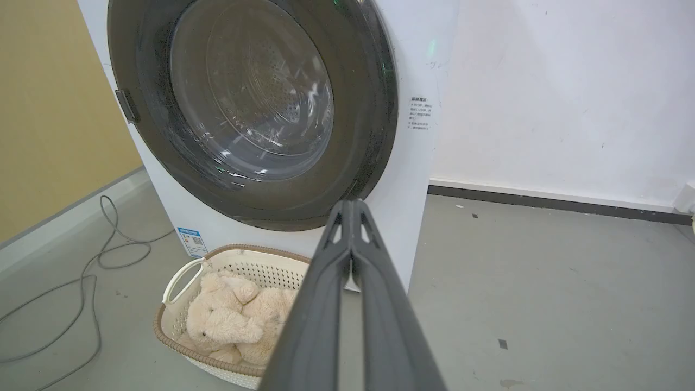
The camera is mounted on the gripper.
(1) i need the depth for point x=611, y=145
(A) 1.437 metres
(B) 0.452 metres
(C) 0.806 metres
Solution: C
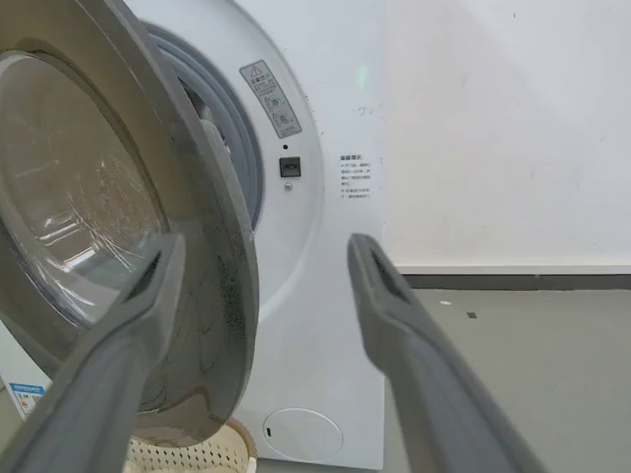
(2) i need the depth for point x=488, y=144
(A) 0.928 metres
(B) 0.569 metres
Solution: A
